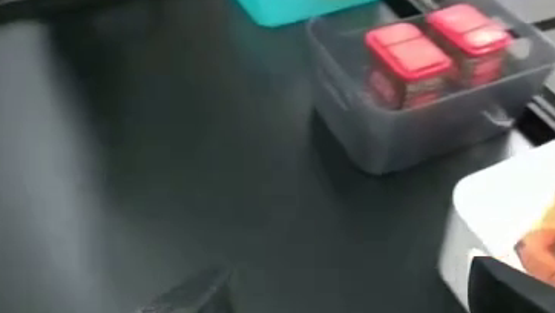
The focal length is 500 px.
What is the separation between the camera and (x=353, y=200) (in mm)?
415

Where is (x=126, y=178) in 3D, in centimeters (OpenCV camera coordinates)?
(-12.6, 1.9, 43.1)

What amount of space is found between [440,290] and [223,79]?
0.981 feet

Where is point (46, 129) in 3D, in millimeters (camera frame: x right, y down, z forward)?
(-206, -23, 470)

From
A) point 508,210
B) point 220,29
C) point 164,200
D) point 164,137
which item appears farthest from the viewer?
point 220,29

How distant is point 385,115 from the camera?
37.2cm

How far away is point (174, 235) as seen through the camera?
15.40 inches

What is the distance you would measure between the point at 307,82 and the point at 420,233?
0.206 meters

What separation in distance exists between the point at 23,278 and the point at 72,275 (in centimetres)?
3.4

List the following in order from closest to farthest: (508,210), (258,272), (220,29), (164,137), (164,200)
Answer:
(508,210), (258,272), (164,200), (164,137), (220,29)

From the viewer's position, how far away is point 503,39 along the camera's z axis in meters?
0.426

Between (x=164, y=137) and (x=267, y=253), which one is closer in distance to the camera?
(x=267, y=253)

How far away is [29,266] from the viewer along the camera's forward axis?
0.373 m

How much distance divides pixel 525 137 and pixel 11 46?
531mm

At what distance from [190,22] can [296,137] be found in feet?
0.711

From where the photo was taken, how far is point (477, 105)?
405 millimetres

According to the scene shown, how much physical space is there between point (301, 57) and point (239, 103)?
9.8 cm

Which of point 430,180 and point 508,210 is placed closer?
point 508,210

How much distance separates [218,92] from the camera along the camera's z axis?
50.7 cm

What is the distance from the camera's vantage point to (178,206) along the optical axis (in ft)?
1.349

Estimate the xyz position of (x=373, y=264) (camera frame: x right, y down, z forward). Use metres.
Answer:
(0.073, 0.082, 0.373)

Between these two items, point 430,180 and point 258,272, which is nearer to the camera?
point 258,272

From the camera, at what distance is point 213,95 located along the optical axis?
0.505m
